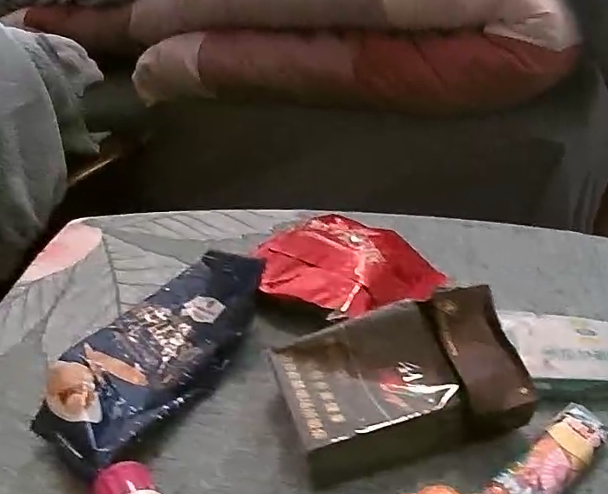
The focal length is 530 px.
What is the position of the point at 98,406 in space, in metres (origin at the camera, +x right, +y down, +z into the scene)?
(-0.083, 0.057, 0.193)

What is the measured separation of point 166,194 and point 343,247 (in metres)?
0.554

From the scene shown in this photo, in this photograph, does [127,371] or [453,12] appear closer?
[127,371]

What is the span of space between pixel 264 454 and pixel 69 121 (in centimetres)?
59.0

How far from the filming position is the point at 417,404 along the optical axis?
6.80 inches

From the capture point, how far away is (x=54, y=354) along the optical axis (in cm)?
25.1

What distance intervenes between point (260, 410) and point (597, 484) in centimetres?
13.6

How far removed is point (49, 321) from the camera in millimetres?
277

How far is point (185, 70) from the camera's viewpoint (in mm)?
644

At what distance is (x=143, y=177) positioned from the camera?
0.772 metres

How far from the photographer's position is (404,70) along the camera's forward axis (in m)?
0.493

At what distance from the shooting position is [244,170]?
0.662 m

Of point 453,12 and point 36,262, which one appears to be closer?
point 36,262

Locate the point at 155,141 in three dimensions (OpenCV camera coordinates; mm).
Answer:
(-214, -159, 734)

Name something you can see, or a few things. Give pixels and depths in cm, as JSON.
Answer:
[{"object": "white wipes pack", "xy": [578, 352], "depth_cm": 20.1}, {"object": "blue snack bag", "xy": [151, 365], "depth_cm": 21.9}, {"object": "red packet", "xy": [349, 265], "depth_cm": 25.5}, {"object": "dark box", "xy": [384, 395], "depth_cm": 17.8}, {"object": "colourful candy wrapper", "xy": [543, 472], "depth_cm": 15.5}]

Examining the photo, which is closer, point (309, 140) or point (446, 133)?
point (446, 133)

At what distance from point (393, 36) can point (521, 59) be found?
0.444ft

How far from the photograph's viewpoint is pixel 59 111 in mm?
608
